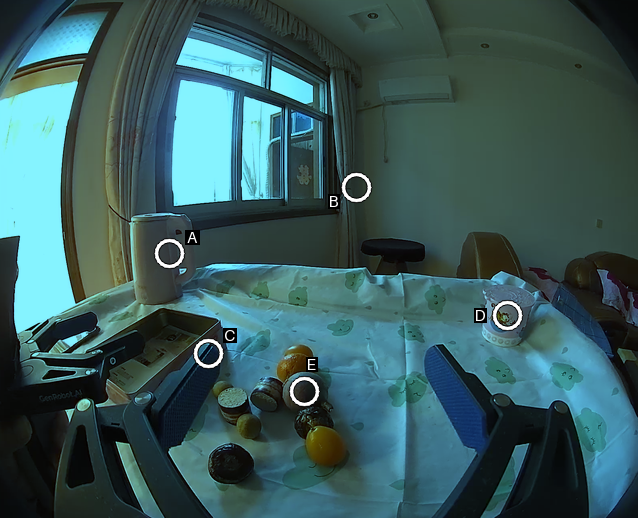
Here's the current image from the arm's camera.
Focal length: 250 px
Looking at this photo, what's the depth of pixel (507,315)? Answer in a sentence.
Its depth is about 30.5 cm.
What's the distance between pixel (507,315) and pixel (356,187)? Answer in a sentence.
I'd say 244.8 cm.
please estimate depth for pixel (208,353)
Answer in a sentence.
It's about 9.6 cm away.
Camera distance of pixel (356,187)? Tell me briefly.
Estimated at 259.3 cm.
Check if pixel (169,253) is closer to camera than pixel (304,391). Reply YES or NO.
NO
